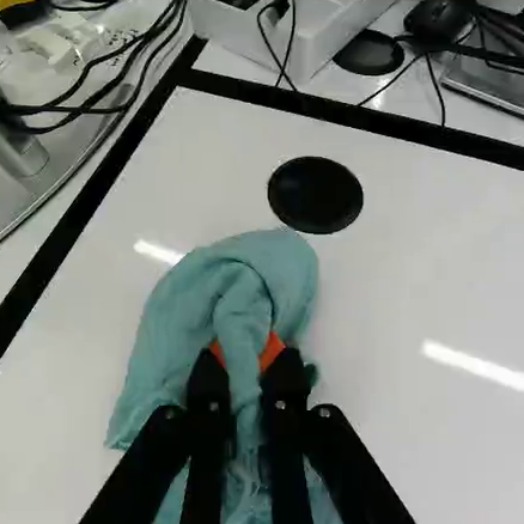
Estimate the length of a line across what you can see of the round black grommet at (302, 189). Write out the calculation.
Real span ≈ 9.0 cm
Edges: (272, 174), (357, 217)
Span in pixels = √((357 − 272)² + (217 − 174)²) = 95 px
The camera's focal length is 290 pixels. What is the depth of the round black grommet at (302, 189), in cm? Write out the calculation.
Distance = focal length × real span / span in pixels = 290 × 9.0 / 95 = 27.5 cm
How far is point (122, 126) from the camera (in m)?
0.368
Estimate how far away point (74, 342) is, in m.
0.220
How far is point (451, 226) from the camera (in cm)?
25.5
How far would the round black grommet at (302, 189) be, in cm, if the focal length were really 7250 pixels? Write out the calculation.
Distance = focal length × real span / span in pixels = 7250 × 9.0 / 95 = 686.8 cm
